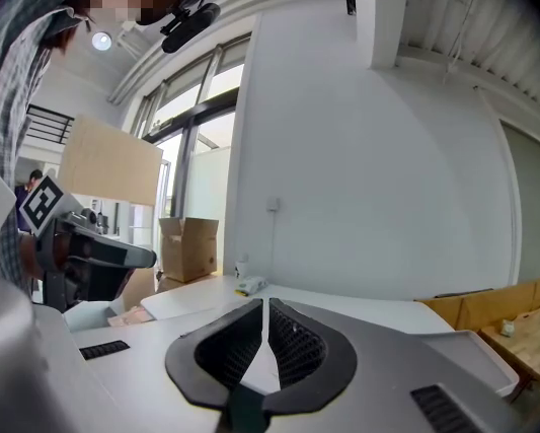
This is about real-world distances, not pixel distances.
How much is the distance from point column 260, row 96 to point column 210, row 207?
1.179 metres

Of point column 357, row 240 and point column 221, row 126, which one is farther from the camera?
Point column 221, row 126

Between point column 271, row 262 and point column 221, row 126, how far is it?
1.758 metres

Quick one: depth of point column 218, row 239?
1.322 metres

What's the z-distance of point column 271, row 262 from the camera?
0.971 metres

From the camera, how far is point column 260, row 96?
1.124 metres

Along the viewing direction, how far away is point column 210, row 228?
1.119 metres

